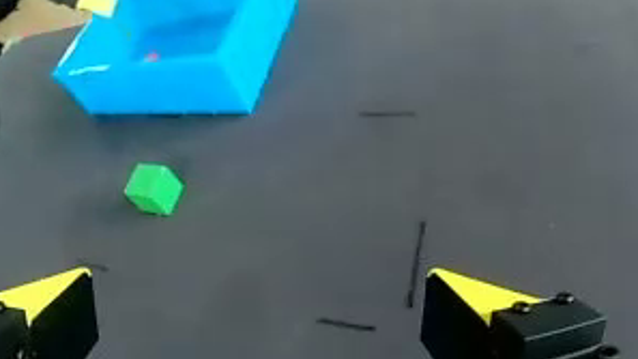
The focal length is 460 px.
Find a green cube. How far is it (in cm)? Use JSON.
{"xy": [153, 188], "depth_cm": 34.8}
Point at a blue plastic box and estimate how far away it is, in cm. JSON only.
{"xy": [192, 37], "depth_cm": 52.2}
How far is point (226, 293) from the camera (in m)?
0.297
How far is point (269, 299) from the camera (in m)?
0.283
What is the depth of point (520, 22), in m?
0.352
